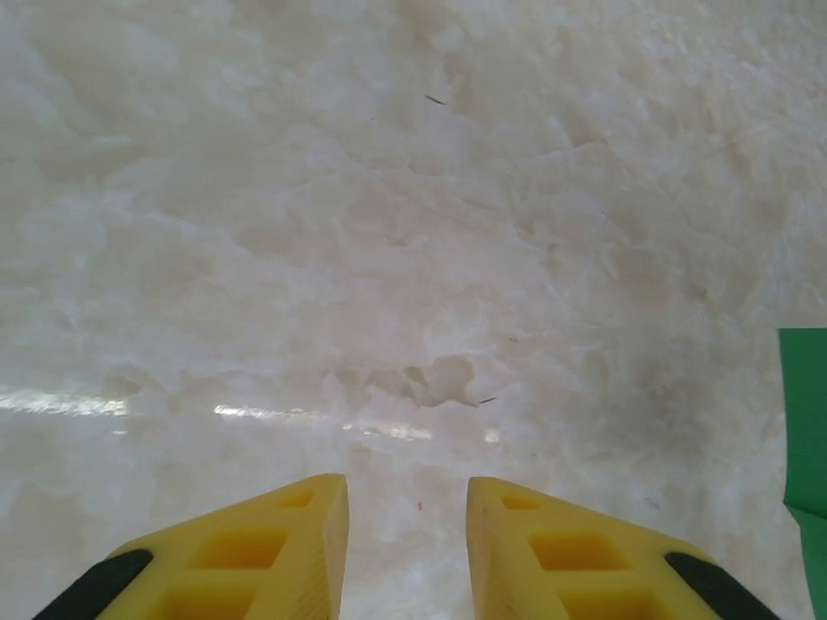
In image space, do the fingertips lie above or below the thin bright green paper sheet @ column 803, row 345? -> Below
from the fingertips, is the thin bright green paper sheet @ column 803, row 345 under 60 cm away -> Yes
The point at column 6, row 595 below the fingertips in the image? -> Yes
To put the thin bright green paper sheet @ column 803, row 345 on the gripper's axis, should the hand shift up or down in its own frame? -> Down
